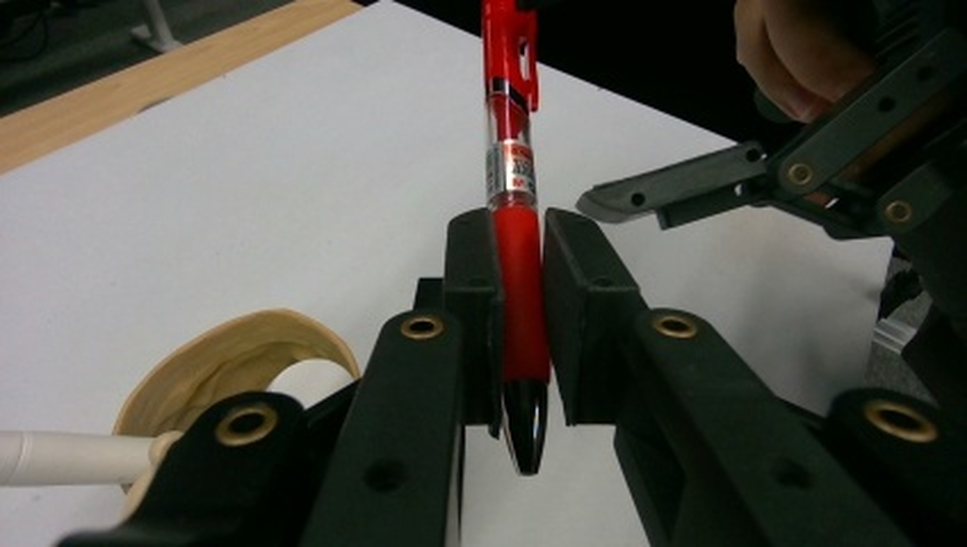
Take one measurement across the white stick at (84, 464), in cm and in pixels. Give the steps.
Real size ≈ 1.3 cm
Endpoints: (84, 434), (84, 484)
Size in pixels = 484 − 434 = 50 px
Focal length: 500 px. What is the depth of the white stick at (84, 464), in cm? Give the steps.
Depth = focal length × real size / size in pixels = 500 × 1.3 / 50 = 13.0 cm
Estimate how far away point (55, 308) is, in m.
0.26
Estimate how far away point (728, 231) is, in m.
0.33
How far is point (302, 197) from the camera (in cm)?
32.6
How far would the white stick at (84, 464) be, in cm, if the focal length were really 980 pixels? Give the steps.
Depth = focal length × real size / size in pixels = 980 × 1.3 / 50 = 25.5 cm
